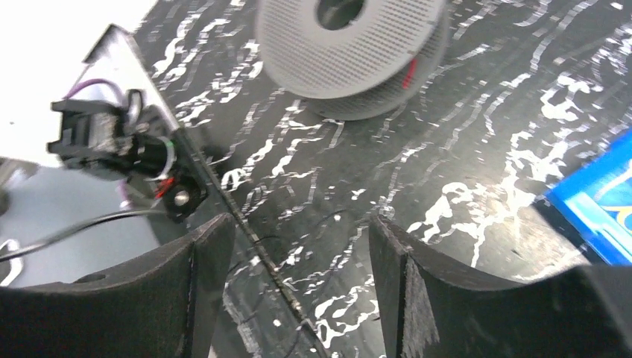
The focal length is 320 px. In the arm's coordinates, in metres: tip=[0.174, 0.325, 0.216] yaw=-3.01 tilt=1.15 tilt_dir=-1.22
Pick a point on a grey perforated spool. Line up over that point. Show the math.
Grey perforated spool: at (370, 104)
Going straight down, the gripper lands at: (393, 238)
Gap right in the picture ≈ -0.015 m
Gap up in the picture ≈ 0.146 m
Picture right, in the arm's axes = (cos(yaw), sin(yaw)) = (cos(-3.01), sin(-3.01)) = (-0.991, -0.131)
Picture up, in the arm's axes = (-sin(yaw), cos(yaw)) = (0.131, -0.991)
Move = gap right × picture right + gap up × picture up = -0.015 × (-0.991, -0.131) + 0.146 × (0.131, -0.991) = (0.034, -0.143) m
Goal = tip + move = (0.174, 0.325) + (0.034, -0.143) = (0.208, 0.182) m
Length of the move = √(0.034² + (-0.143)²) = 0.147 m
Lined up before the move (within 0.02 m)? 0.147 ≥ 0.02, so no
